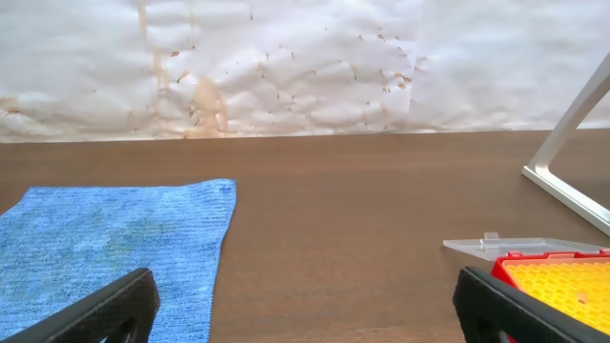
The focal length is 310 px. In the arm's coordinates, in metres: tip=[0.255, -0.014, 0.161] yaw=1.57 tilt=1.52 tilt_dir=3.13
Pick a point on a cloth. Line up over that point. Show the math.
Cloth: pixel (95, 249)
Spot straight below the gripper: below the image
Gap right in the image ≈ -0.235 m
Gap up in the image ≈ 0.175 m
Image right, in the arm's axes = (cos(yaw), sin(yaw)) = (cos(1.57), sin(1.57)) = (0.001, 1.000)
Image up, in the arm's axes = (-sin(yaw), cos(yaw)) = (-1.000, 0.001)
Move = gap right · image right + gap up · image up = -0.235 · (0.001, 1.000) + 0.175 · (-1.000, 0.001) = (-0.175, -0.235) m
Target = tip + move = (0.255, -0.014) + (-0.175, -0.235) = (0.080, -0.249) m
Length of the move = √((-0.175)² + (-0.235)²) = 0.293 m
Lined up to begin with (within 0.02 m)? 0.293 ≥ 0.02, so no
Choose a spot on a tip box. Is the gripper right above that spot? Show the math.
Tip box: pixel (562, 280)
Spot straight below the gripper: below the image
Gap right in the image ≈ 0.194 m
Gap up in the image ≈ 0.107 m
Image right, in the arm's axes = (cos(yaw), sin(yaw)) = (cos(1.57), sin(1.57)) = (0.001, 1.000)
Image up, in the arm's axes = (-sin(yaw), cos(yaw)) = (-1.000, 0.001)
Move = gap right · image right + gap up · image up = 0.194 · (0.001, 1.000) + 0.107 · (-1.000, 0.001) = (-0.107, 0.194) m
Target = tip + move = (0.255, -0.014) + (-0.107, 0.194) = (0.148, 0.180) m
Length of the move = √((-0.107)² + 0.194²) = 0.222 m
Lined up (within 0.02 m)? 0.222 ≥ 0.02, so no
